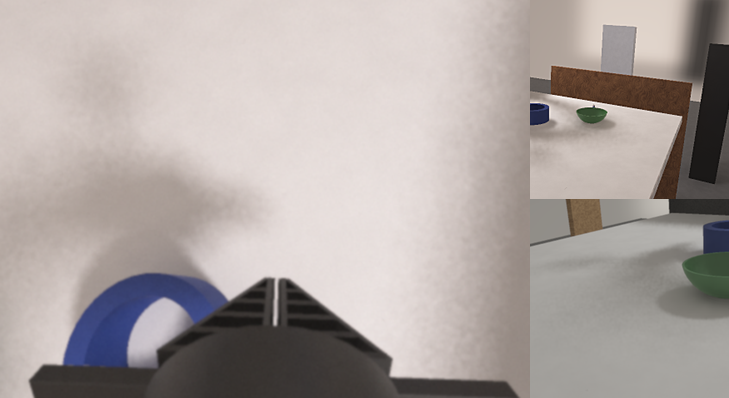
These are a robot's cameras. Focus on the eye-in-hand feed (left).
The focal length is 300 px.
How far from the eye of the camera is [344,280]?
0.753 feet

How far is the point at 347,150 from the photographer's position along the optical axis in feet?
0.855

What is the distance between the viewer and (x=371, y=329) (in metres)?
0.217

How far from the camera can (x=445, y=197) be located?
0.237 m

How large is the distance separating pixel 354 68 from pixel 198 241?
0.720 ft

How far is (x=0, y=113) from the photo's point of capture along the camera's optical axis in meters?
0.329

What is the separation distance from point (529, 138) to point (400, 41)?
0.477 feet

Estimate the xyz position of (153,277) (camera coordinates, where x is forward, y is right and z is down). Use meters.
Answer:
(0.203, -0.074, 0.052)

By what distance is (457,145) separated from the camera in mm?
247

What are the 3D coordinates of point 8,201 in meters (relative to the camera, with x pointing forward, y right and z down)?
(0.295, -0.242, 0.003)

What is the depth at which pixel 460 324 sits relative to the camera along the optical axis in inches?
8.24

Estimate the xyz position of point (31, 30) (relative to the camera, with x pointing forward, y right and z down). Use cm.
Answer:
(36.2, -27.5, -20.0)

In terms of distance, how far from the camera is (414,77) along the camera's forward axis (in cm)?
27.2

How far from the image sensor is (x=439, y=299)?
0.216 m
